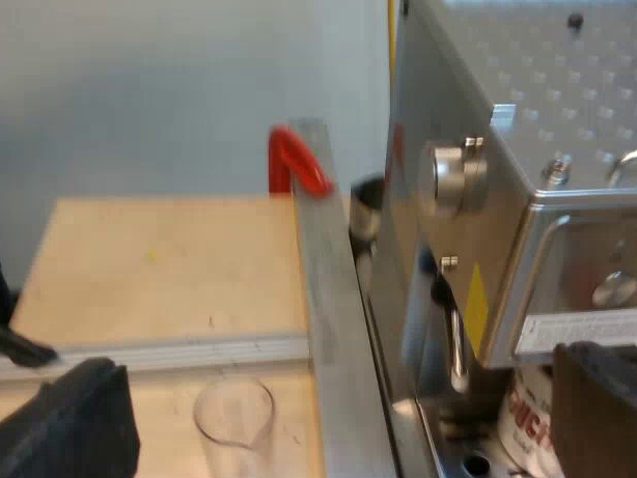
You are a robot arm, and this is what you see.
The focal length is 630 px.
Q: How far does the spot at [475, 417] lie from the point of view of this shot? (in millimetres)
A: 471 millimeters
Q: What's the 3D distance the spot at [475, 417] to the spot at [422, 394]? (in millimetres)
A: 42 millimeters
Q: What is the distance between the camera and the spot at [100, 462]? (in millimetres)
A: 104 millimeters
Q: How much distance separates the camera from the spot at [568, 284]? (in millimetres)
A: 262 millimeters
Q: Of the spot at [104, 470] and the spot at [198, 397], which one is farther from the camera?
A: the spot at [198, 397]
